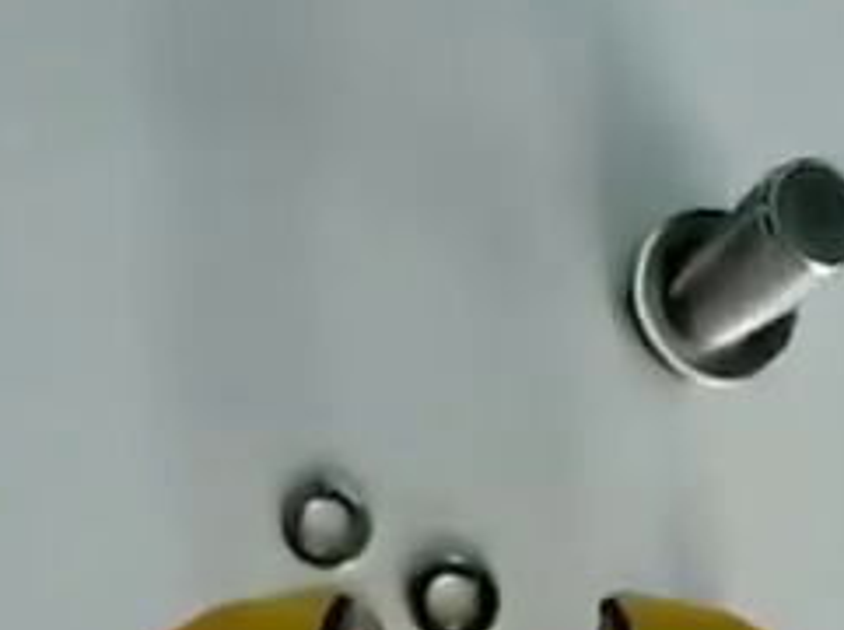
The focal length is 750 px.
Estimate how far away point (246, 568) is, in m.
0.148
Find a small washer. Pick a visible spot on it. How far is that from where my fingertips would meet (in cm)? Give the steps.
Where the fingertips would meet: pixel (464, 621), depth ≈ 12.5 cm
Small washer: pixel (453, 593), depth ≈ 14.6 cm
Forward = object depth − fingertip depth = 14.6 − 12.5 = 2.1 cm
Right of the fingertips ≈ -0.2 cm
Down from the fingertips ≈ 0.3 cm
Straight-line distance = √(forward² + right² + down²) = √(2.1² + (-0.2)² + 0.3²) = 2.1 cm
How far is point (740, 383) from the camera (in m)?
0.156
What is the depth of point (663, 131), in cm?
17.2
